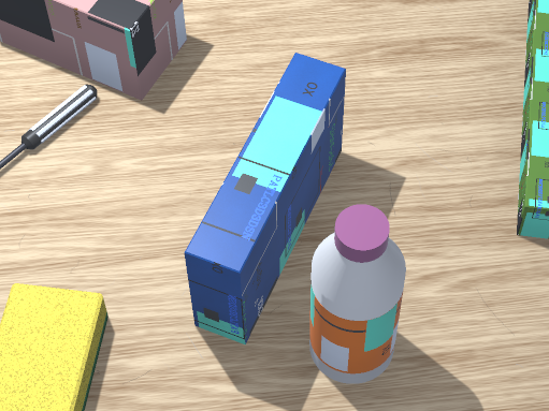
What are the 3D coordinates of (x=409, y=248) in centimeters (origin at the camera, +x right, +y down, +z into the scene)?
(9.2, 2.9, 81.1)

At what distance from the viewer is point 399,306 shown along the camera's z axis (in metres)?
0.703

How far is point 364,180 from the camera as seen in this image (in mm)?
843

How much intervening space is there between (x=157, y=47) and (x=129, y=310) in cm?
20.2

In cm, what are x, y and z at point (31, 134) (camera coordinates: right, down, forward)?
(-17.1, -5.0, 85.2)

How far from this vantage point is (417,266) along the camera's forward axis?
80.3 centimetres

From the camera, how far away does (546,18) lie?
2.873 feet

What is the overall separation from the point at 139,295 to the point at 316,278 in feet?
0.525

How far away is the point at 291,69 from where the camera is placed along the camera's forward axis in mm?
779

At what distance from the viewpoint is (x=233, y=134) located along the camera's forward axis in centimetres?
86.6

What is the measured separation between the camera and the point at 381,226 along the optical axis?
2.140 feet

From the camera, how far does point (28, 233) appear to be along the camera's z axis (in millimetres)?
822

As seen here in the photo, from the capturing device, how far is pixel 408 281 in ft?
2.615

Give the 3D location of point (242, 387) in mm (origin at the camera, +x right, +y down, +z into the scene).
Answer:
(-20, 115, 757)
